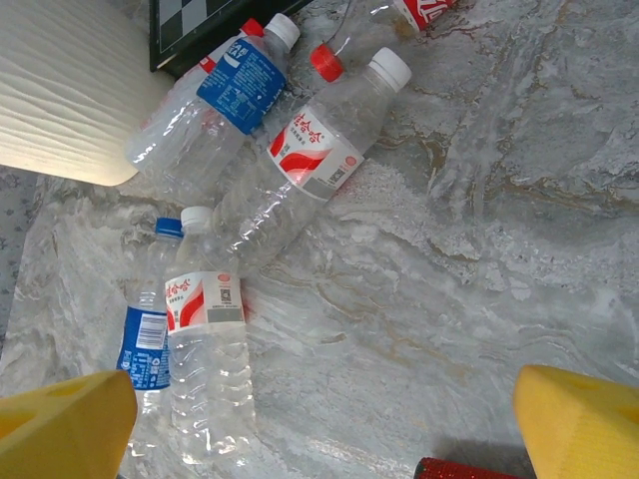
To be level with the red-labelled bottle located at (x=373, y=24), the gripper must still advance 13.3 inches.
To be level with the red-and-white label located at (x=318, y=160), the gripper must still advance 8.8 inches.
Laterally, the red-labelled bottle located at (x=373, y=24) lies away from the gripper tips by 1.9 inches to the right.
